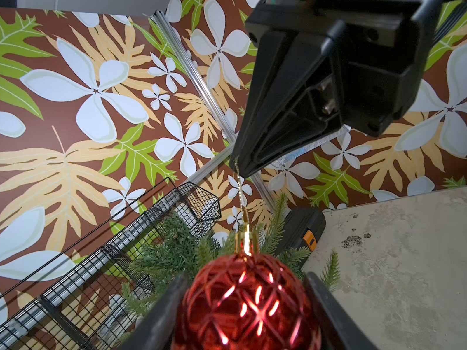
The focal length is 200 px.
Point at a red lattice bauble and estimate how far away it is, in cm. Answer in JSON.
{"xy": [245, 308], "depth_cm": 6.3}
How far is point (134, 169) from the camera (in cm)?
55.5
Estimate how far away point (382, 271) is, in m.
0.459
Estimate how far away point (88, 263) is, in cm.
41.2
